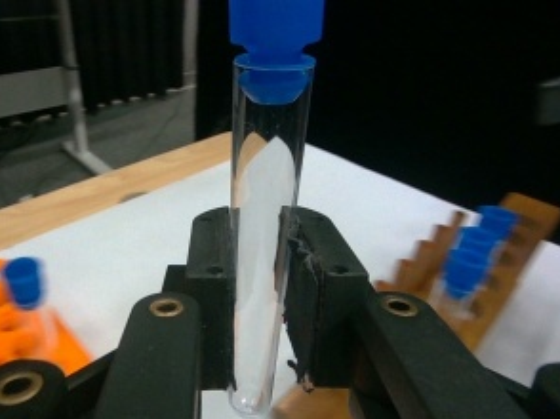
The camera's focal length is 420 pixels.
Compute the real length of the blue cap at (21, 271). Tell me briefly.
Maybe 2.1 cm.
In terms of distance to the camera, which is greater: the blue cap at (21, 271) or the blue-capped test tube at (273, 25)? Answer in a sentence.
The blue cap, it's more distant.
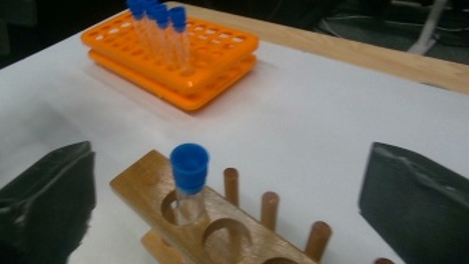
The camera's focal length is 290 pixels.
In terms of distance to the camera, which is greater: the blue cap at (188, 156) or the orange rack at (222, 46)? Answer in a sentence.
The orange rack, it's more distant.
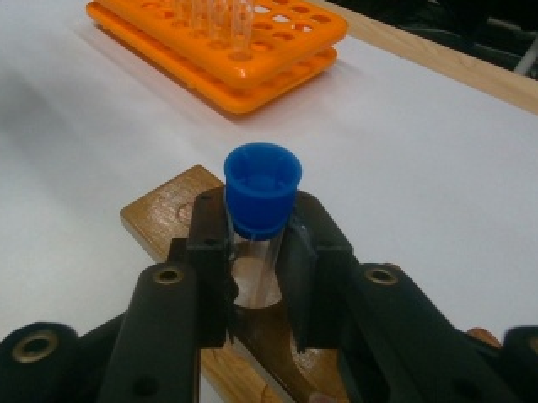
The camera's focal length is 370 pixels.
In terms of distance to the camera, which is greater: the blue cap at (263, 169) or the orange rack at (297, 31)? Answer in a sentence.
The orange rack, it's more distant.
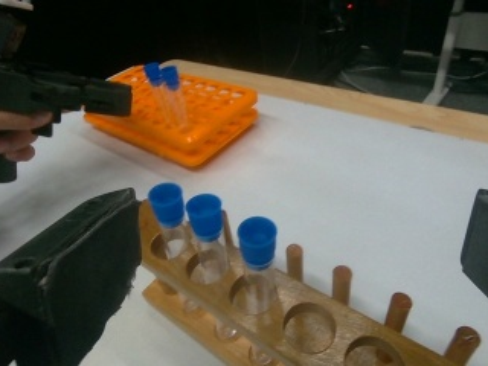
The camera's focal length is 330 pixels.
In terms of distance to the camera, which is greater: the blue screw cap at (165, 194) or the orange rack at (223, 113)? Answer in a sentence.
The orange rack, it's more distant.
